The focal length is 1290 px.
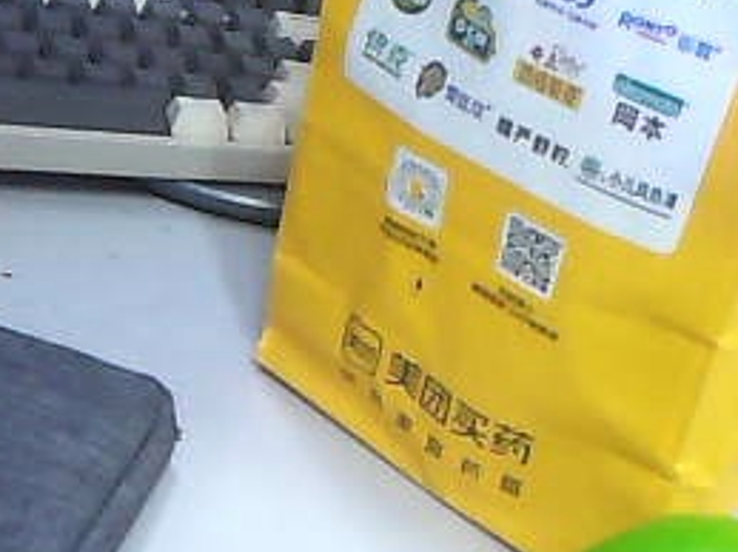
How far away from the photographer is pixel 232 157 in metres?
0.524

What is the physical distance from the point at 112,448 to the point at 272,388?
0.288 feet

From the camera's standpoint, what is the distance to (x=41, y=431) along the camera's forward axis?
0.360 metres

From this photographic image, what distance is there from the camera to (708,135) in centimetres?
30.7

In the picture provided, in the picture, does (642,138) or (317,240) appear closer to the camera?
(642,138)

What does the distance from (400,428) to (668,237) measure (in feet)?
0.394

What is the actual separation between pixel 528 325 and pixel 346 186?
0.239 ft

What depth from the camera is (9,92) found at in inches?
19.90

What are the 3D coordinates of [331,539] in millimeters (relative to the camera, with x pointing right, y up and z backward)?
(-10, -77, -381)

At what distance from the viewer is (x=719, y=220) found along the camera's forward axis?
0.314 metres

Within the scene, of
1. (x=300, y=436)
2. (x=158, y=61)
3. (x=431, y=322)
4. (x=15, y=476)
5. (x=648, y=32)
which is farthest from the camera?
(x=158, y=61)

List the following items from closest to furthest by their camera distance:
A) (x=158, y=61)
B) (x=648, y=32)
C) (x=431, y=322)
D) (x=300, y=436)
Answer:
(x=648, y=32)
(x=431, y=322)
(x=300, y=436)
(x=158, y=61)

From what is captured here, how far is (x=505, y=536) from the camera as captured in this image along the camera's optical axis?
39.0cm

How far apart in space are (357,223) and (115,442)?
94 millimetres

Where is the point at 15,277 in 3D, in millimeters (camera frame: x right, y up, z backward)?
(-122, 0, -466)

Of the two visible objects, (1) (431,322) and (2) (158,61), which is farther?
(2) (158,61)

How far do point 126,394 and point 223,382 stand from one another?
59 millimetres

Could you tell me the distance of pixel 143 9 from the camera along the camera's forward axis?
58.1 centimetres

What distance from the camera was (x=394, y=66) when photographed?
0.362m

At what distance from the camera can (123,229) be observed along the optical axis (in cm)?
51.2

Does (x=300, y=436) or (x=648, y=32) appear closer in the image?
(x=648, y=32)

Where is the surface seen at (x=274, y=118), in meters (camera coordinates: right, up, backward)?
(-0.039, 0.066, -0.542)

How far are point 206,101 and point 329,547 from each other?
8.84 inches
